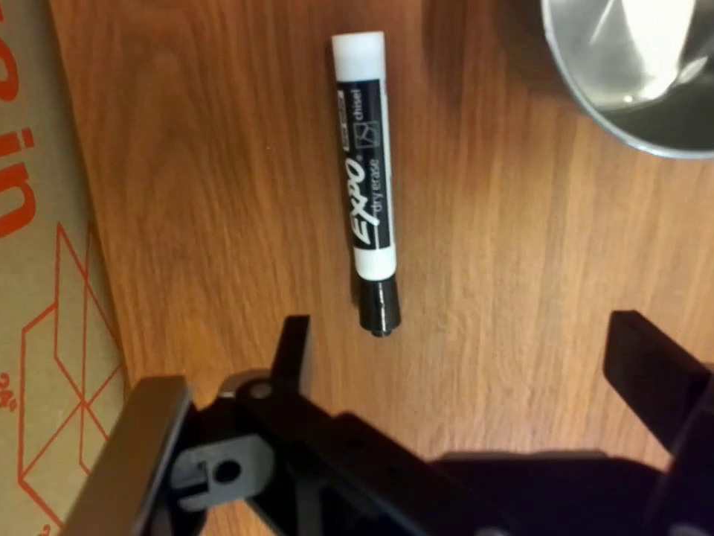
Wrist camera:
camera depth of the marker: 20.1 cm.
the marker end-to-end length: 11.7 cm.
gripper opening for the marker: 1.7 cm.
